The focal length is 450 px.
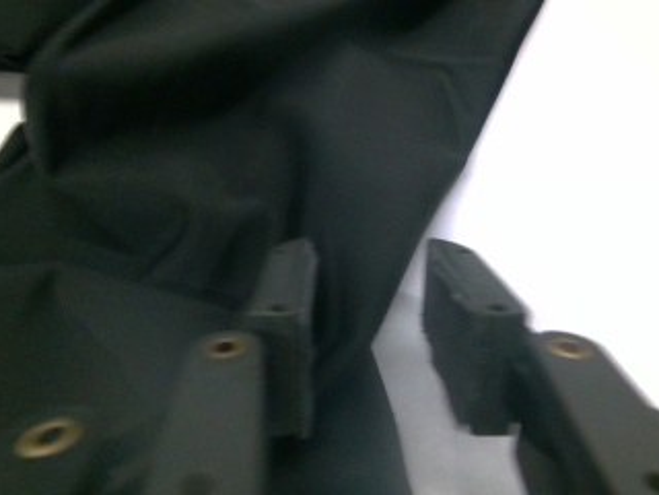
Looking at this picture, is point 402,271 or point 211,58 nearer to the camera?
point 402,271

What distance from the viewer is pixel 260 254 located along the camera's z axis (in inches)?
4.61

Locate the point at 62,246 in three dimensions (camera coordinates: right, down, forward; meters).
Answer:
(-0.077, 0.000, 0.128)

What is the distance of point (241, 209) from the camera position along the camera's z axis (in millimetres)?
127

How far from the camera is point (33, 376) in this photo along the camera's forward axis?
0.10 metres

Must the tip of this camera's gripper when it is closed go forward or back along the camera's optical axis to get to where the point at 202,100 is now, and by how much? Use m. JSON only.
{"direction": "forward", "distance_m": 0.042}

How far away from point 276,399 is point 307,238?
5.3 cm

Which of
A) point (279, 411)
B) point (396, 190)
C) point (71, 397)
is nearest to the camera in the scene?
point (279, 411)

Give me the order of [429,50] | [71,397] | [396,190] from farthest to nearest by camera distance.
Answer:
1. [429,50]
2. [396,190]
3. [71,397]

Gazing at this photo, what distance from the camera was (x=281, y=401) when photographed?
7.4cm

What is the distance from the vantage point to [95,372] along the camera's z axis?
0.10m

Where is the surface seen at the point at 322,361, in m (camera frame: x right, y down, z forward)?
(-0.002, 0.025, 0.098)

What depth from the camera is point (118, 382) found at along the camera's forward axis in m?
0.10

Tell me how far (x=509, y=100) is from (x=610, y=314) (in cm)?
8.6

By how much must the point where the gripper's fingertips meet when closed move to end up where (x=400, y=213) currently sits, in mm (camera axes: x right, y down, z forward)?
(10, -15, 7)

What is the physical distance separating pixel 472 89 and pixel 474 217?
0.05m

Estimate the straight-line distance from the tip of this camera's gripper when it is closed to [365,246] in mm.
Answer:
7

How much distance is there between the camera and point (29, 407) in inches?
3.75

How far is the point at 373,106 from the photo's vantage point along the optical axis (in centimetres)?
14.7

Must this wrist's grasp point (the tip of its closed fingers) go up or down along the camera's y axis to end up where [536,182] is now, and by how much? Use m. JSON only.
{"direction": "up", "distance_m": 0.028}

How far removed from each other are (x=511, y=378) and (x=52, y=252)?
123 millimetres

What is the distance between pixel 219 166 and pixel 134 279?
0.147 feet

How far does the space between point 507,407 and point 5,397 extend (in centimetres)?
10.2

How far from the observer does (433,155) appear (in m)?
0.14

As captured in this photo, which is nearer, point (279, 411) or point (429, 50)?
point (279, 411)

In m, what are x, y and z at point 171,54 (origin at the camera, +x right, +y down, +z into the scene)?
(-0.050, -0.062, 0.142)

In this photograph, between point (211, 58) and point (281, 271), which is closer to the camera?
point (281, 271)
